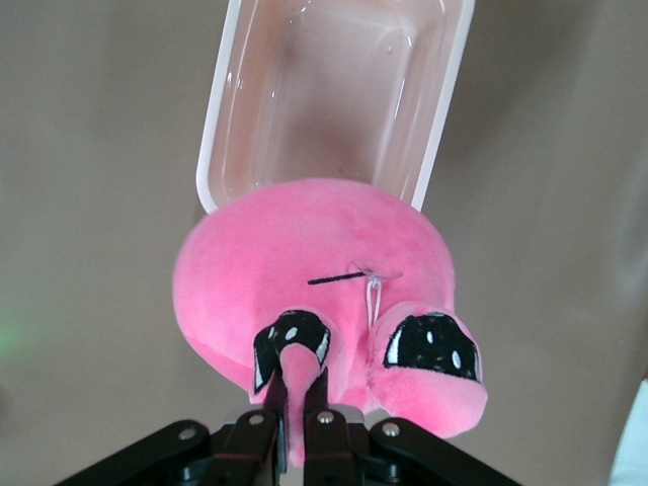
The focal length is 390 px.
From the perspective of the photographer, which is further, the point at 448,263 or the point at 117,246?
the point at 117,246

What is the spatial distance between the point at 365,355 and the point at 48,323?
0.552 metres

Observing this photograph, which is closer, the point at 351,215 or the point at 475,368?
the point at 475,368

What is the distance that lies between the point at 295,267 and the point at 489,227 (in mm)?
422

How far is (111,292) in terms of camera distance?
0.544m

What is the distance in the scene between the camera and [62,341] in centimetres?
55.4

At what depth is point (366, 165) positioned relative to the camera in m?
0.522

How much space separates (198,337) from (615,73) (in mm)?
619

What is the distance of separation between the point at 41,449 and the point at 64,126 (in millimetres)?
474

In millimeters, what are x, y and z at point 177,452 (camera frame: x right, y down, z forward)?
(-39, 54, 102)

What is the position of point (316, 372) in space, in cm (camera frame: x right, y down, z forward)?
(-0.4, 4.8, 14.9)

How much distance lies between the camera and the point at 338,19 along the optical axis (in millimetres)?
491

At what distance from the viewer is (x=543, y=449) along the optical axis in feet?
1.996

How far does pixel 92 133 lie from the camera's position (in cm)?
50.9

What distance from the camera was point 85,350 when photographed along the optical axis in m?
0.557

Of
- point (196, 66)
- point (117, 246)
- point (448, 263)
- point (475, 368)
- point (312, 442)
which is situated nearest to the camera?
point (312, 442)

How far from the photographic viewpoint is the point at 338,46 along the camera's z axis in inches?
19.52

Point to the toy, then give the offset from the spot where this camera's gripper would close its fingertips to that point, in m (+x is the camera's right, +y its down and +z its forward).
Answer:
(314, 284), offset (0.005, -0.040, 0.036)
